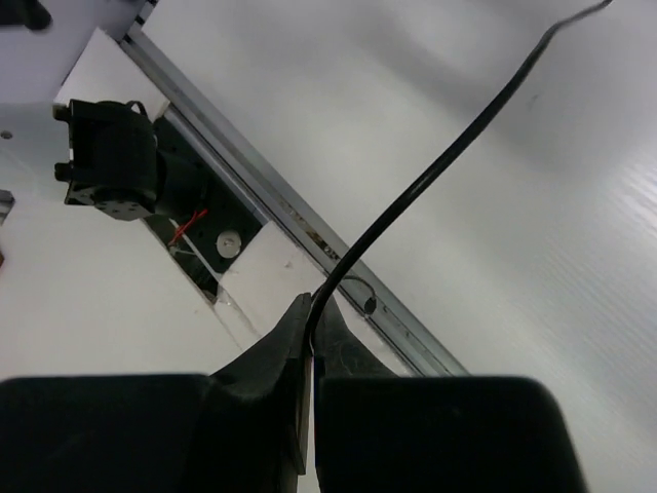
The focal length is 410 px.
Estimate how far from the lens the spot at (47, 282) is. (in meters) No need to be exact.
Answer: 0.54
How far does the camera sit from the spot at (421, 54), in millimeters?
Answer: 347
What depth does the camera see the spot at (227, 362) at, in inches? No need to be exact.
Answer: 16
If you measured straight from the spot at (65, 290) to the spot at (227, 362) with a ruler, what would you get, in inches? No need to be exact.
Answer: 11
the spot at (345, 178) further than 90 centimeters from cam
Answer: no
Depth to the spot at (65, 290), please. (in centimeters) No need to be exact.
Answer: 52
